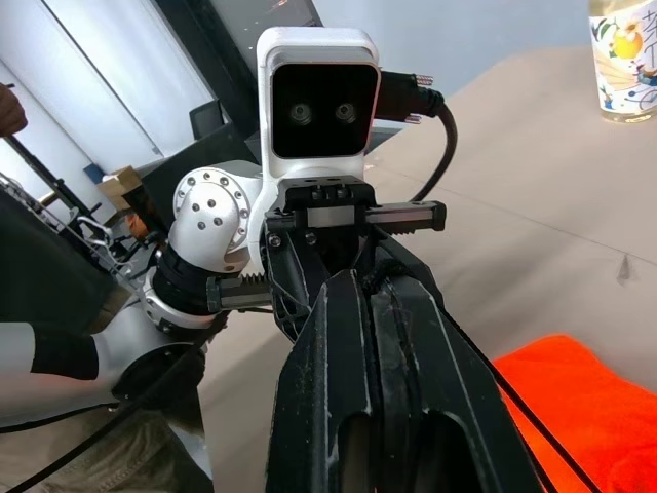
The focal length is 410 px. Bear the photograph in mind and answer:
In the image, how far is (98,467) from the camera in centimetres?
59.1

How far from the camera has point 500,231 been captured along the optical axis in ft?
1.28

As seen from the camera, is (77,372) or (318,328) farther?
(77,372)

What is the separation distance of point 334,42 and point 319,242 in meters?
0.08

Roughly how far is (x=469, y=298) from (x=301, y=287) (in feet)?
0.84

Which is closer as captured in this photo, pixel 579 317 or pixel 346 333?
pixel 346 333

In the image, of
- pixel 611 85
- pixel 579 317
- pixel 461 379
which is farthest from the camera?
pixel 611 85

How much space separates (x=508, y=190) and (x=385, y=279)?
39.9 cm

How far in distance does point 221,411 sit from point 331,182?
312 mm

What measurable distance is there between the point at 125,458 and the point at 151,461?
4.4cm

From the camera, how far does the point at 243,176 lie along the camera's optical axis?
0.26 meters

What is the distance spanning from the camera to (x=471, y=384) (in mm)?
60

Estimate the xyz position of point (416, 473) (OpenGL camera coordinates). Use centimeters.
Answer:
(1.4, -3.4, -6.1)

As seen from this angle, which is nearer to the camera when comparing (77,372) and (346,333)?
(346,333)

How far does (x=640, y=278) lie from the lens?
11.10 inches

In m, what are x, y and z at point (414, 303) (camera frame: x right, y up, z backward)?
(0.016, -0.010, -0.073)

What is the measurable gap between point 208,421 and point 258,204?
0.944 feet

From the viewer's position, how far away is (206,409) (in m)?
0.41

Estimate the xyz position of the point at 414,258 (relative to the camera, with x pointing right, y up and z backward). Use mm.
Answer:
(25, -3, -115)

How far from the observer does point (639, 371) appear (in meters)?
0.24

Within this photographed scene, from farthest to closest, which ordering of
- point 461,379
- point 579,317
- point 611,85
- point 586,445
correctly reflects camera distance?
point 611,85, point 579,317, point 586,445, point 461,379

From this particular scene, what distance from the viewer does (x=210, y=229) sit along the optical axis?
259mm

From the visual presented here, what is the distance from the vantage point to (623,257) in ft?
0.99
